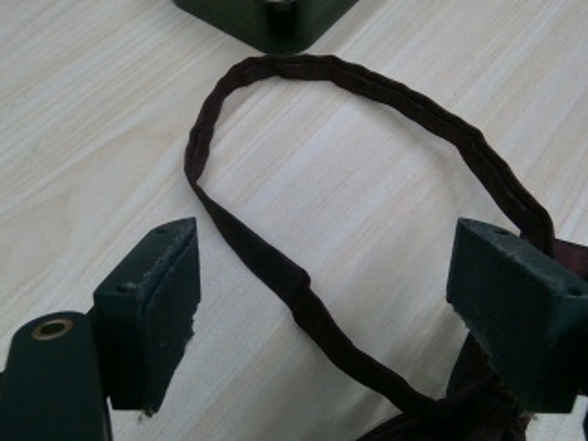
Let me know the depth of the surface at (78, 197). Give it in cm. 17.2 centimeters.
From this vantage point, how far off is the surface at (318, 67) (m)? 0.191 meters.
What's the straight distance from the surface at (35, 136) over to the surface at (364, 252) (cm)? 16.2 centimeters.
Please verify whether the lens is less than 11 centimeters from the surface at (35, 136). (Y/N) N.
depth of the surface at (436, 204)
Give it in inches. 6.4 inches.
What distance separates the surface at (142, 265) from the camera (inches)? 3.0 inches.
